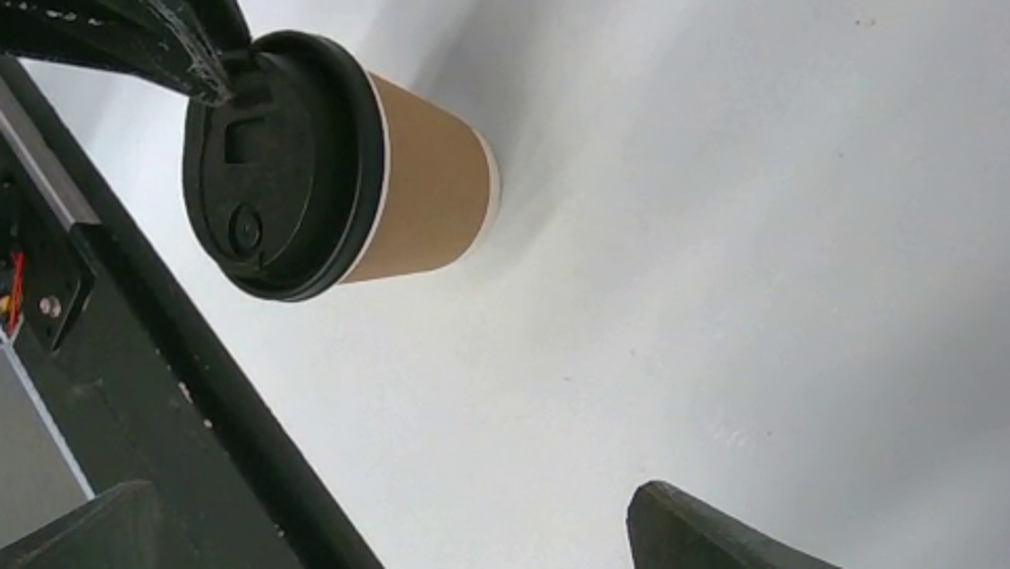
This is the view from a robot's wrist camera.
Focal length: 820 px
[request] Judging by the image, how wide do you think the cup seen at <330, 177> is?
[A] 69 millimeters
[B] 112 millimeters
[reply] B
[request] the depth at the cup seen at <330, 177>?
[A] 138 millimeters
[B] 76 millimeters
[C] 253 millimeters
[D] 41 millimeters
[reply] C
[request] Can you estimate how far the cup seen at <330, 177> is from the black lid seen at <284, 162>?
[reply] 18 millimeters.
